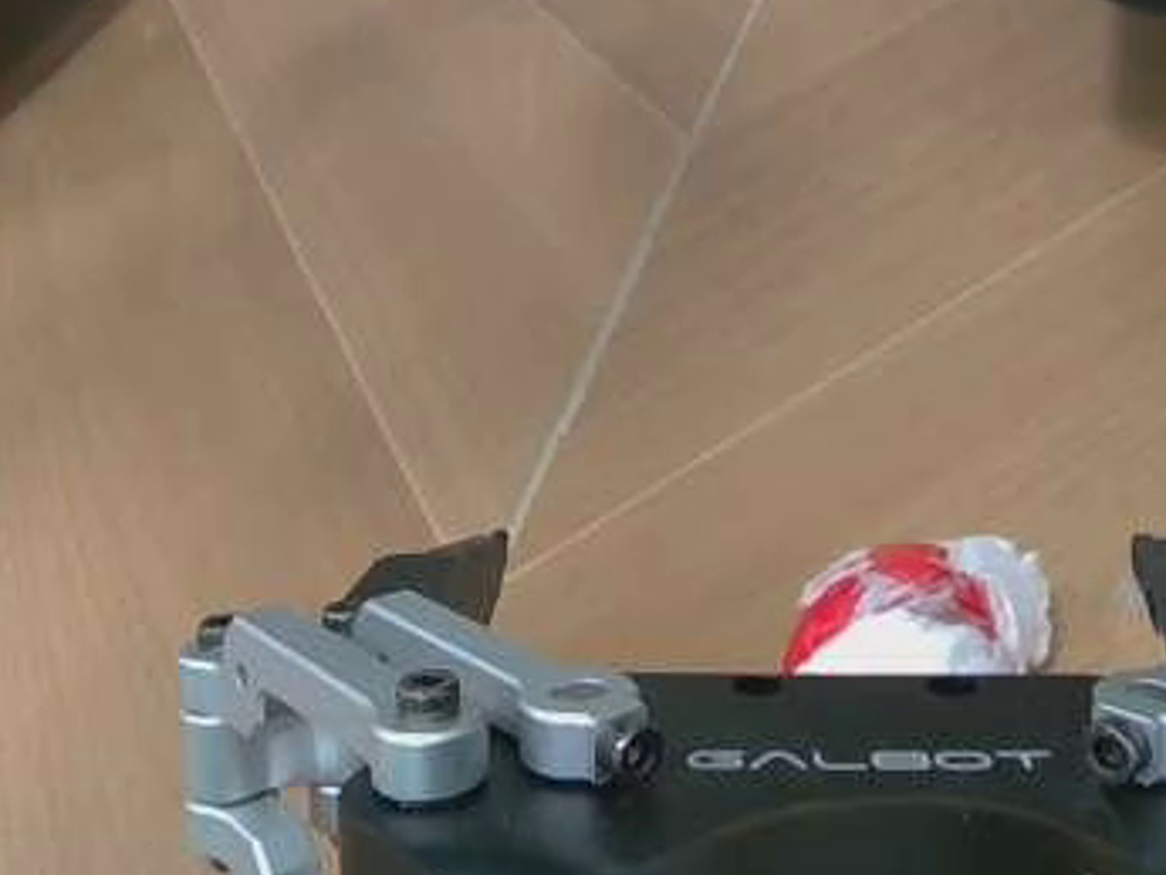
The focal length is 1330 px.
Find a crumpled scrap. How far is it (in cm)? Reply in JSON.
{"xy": [917, 613], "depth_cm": 25.9}
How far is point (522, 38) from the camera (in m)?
0.580
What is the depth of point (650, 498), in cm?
36.0
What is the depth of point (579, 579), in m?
0.344
